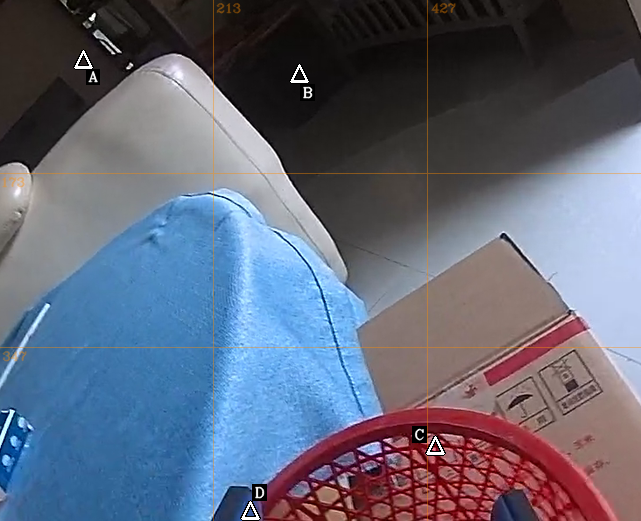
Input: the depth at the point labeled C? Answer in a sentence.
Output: Seen from the camera, the point labeled C lies at a depth of 0.27m.
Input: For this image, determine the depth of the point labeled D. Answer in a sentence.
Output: The estimated depth of the point labeled D from the camera is 0.11m.
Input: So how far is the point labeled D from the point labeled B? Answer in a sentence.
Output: The point labeled D and the point labeled B are 2.73m apart.
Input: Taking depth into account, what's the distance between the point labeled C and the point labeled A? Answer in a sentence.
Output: The straight-line distance between the point labeled C and the point labeled A is 4.95m.
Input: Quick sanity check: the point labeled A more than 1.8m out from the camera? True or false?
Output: true
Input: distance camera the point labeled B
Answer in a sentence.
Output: The estimated depth of the point labeled B from the camera is 2.64m.
